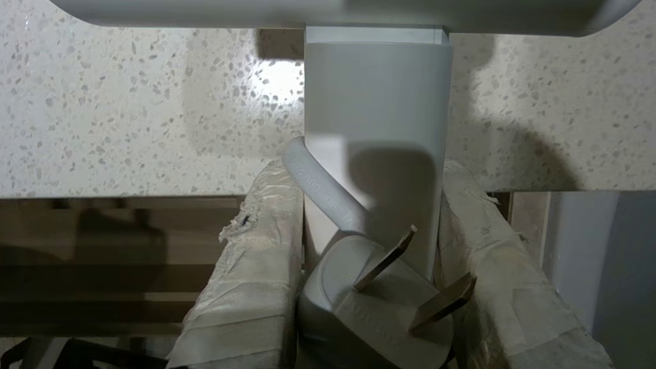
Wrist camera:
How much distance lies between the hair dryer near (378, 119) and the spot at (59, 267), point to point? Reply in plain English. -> Estimated: 1006 millimetres.
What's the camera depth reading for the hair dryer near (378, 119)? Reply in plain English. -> It's 102 millimetres away.
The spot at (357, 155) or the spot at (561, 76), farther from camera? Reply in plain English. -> It would be the spot at (561, 76).
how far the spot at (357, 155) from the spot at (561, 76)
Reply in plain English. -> About 187 millimetres, straight-line.
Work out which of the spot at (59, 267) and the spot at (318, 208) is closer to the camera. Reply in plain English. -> The spot at (318, 208), I think.
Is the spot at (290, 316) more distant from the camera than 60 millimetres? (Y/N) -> Y.
